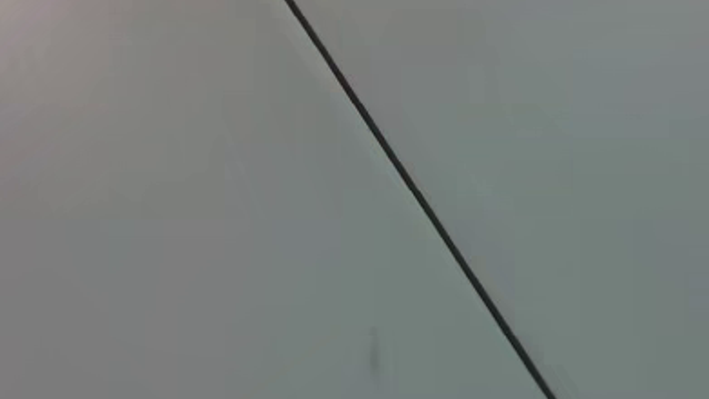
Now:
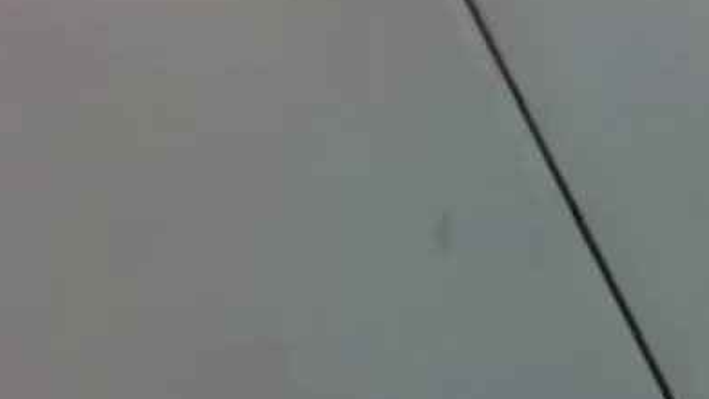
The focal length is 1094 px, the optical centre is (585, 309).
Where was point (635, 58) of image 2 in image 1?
[537, 186]
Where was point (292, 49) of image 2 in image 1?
[212, 218]
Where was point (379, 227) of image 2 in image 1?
[315, 376]
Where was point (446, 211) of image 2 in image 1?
[378, 351]
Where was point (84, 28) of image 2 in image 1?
[9, 223]
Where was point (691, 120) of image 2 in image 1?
[596, 237]
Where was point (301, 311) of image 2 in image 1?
out of view
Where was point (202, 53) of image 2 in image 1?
[125, 233]
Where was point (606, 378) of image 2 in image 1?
out of view
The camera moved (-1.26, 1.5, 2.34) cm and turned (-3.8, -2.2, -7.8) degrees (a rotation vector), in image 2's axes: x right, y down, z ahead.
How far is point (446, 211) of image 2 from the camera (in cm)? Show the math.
Match in image 1: (378, 351)
Lens distortion: small
Without the rotation = (378, 351) rotated by (3.8, 2.2, 7.8) degrees = (422, 253)
Shift in y = 253 - 211 = 42 px
Pixels from centre = 253 - 309 = -56 px
Depth = (focal length * move down - pixels from centre * move ahead) / shift = (1094 * 1.5 - (-56) * 2.34) / 42 = (1641 - (-131.04)) / 42 = 1772.04 / 42 = 42.2 cm
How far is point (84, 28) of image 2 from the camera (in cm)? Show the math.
Match in image 1: (9, 223)
Lens distortion: too large to triangulate
Depth ~ 45.2 cm
